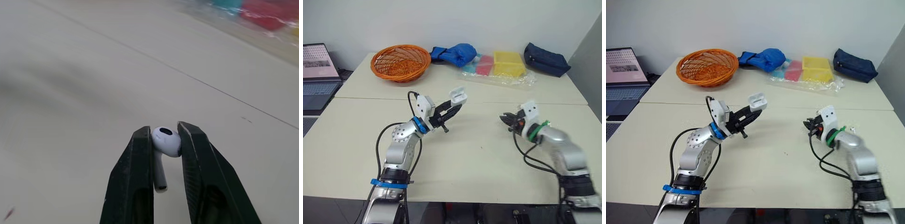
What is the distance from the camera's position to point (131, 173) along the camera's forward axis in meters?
0.064

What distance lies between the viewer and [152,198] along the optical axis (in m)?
0.063

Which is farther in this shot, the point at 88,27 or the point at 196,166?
the point at 88,27

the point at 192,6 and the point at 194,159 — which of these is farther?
the point at 192,6

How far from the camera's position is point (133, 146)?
7.4cm

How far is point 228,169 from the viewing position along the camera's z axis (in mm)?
64

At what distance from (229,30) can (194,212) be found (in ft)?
1.140

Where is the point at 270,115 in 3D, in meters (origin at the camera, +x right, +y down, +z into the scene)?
(0.143, 0.004, 0.216)

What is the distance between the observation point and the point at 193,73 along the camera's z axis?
0.254m

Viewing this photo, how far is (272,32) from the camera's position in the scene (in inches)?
12.86

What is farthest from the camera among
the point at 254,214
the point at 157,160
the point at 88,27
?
the point at 88,27

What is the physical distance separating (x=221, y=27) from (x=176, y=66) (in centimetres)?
15.0

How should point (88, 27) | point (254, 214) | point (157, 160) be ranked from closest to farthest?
point (254, 214), point (157, 160), point (88, 27)

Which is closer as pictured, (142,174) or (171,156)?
(142,174)

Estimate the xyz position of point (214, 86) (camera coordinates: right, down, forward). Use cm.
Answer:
(8.5, -3.4, 24.2)

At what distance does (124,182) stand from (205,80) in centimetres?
21.3

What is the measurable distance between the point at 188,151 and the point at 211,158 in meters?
0.012

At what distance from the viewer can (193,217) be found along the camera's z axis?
70 millimetres

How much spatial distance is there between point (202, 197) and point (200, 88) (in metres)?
0.190

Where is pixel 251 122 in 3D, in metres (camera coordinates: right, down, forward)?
(0.116, 0.012, 0.207)

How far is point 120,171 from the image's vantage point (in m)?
0.066

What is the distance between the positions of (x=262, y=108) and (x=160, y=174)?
19.6 cm

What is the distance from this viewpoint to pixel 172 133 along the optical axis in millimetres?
90
